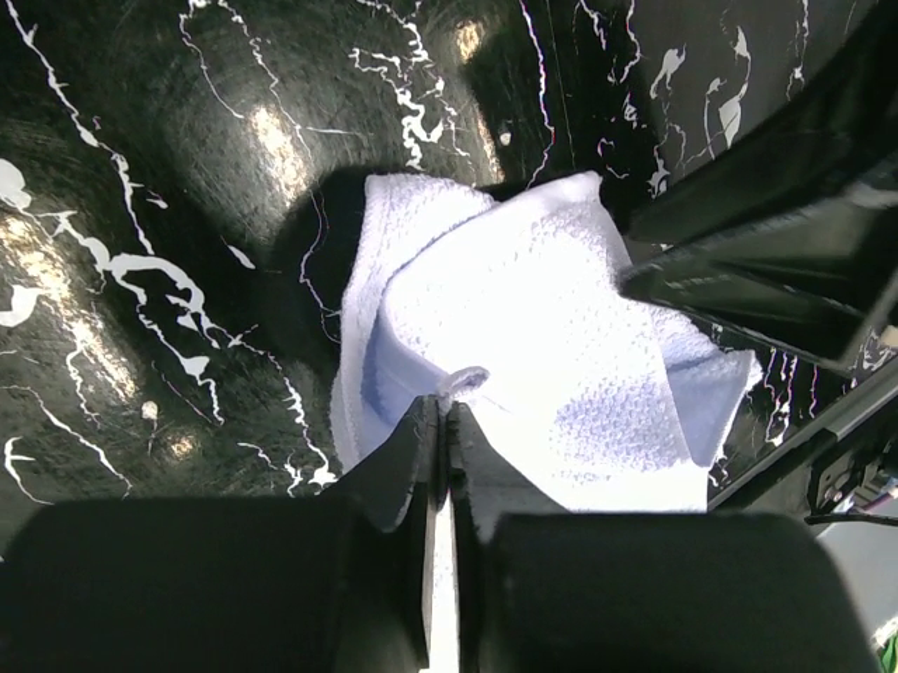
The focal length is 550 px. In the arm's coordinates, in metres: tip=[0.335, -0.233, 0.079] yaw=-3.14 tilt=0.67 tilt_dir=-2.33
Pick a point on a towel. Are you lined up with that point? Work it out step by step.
Towel: at (481, 297)
Going straight down, the gripper lands at: (441, 409)
Error right in the image ~ 0.044 m
Error up in the image ~ 0.011 m
Image right, in the arm's axes = (cos(yaw), sin(yaw)) = (cos(-3.14), sin(-3.14)) = (-1.000, -0.002)
Image up, in the arm's axes = (-sin(yaw), cos(yaw)) = (0.002, -1.000)
Move = error right * image right + error up * image up = 0.044 * (-1.000, -0.002) + 0.011 * (0.002, -1.000) = (-0.044, -0.011) m
Target = tip + move = (0.335, -0.233) + (-0.044, -0.011) = (0.291, -0.244) m
Length of the move = sqrt((-0.044)**2 + (-0.011)**2) = 0.045 m
Lined up (within 0.02 m)? 0.045 >= 0.02, so no
